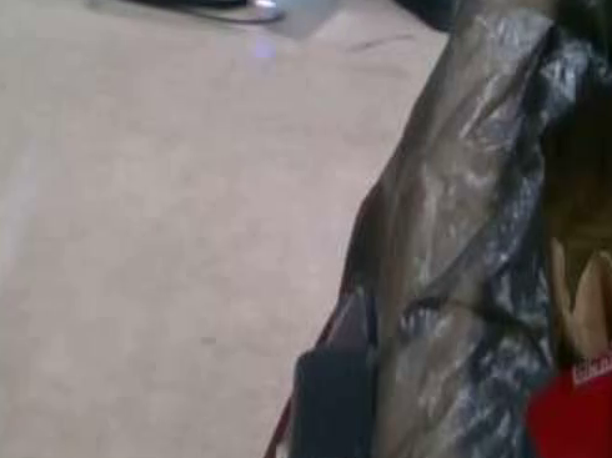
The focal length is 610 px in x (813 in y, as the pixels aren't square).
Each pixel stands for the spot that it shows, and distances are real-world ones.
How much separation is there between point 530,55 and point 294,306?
1.849ft

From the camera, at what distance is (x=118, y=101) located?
0.923 meters

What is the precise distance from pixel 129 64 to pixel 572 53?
3.132ft

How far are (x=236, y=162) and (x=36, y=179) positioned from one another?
0.256 m

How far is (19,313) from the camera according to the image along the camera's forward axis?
61.1 cm

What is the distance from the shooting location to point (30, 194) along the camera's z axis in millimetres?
743

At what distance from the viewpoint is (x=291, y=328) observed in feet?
2.140

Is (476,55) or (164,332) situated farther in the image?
(164,332)

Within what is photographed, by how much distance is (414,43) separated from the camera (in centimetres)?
130.6

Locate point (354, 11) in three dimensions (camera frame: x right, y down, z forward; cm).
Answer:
(10.6, -35.3, 136.6)

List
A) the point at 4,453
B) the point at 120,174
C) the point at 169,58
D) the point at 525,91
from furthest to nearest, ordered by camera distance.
the point at 169,58
the point at 120,174
the point at 4,453
the point at 525,91

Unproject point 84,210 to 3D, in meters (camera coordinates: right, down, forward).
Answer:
(-0.264, -0.015, 0.740)

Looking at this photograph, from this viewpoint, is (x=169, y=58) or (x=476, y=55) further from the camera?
(x=169, y=58)

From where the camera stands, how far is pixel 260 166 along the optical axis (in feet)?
2.869

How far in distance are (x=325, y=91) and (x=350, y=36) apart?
8.89 inches

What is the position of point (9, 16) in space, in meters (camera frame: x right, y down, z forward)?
(-0.486, -0.258, 1.045)

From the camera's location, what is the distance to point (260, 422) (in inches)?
22.24

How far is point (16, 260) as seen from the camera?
2.169 feet

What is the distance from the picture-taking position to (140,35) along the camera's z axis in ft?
3.556

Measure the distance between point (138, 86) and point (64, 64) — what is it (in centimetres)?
11.7

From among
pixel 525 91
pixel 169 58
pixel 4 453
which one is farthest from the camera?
pixel 169 58

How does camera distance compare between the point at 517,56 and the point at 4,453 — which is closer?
the point at 517,56

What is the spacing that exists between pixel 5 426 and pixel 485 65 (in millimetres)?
514
